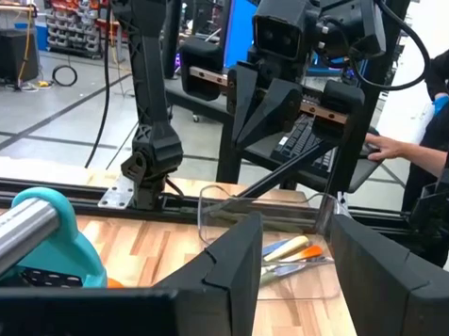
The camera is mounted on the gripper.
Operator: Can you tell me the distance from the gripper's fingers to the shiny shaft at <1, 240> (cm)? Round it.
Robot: 15 cm
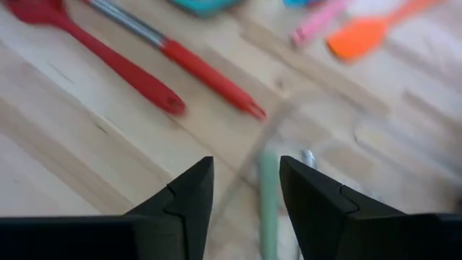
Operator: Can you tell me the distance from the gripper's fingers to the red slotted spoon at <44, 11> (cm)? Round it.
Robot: 30 cm
